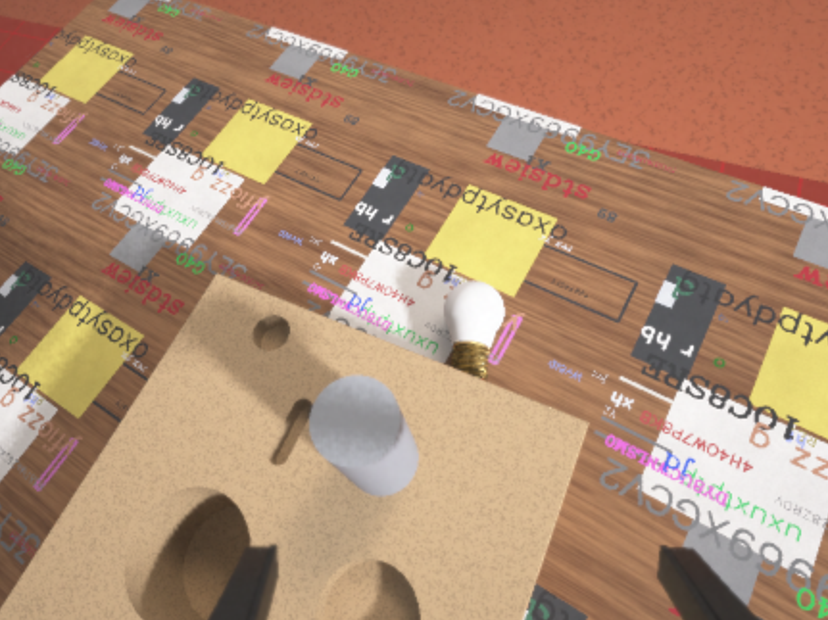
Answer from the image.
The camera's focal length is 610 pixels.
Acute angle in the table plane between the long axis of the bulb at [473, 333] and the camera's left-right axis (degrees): 83
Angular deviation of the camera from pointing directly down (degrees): 25
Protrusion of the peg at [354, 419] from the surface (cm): 5.3
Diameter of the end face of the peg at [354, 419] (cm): 2.7
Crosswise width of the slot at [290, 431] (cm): 0.8
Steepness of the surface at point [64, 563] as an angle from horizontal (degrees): 0
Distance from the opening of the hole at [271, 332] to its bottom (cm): 1.1
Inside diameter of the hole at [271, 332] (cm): 1.6
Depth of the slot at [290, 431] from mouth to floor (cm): 1.0
